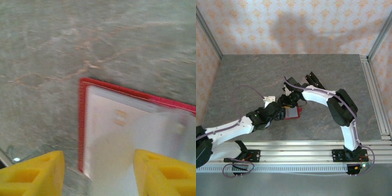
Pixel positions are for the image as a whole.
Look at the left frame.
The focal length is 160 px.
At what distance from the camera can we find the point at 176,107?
98 mm

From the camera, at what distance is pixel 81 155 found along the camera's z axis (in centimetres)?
17.1

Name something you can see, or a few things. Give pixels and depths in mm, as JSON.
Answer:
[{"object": "pale card", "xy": [112, 135], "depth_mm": 127}]

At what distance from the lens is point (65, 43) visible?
0.139m

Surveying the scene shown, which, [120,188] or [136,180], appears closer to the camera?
[136,180]

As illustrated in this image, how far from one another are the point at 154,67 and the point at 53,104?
0.116 m

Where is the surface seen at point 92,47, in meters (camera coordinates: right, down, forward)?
(-0.004, -0.039, 0.123)

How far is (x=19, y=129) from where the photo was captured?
0.249 m

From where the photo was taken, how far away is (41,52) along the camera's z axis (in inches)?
6.43

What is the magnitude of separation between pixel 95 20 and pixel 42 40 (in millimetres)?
67

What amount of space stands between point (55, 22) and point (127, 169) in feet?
0.453

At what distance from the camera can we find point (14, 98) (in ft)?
0.755

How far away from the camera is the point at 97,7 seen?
111mm

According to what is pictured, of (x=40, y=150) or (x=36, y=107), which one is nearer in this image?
(x=36, y=107)

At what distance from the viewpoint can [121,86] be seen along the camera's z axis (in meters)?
0.118

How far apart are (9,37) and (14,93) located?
7.6cm

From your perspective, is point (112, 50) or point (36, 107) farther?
point (36, 107)

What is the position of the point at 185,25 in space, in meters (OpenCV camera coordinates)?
(0.047, -0.039, 0.084)
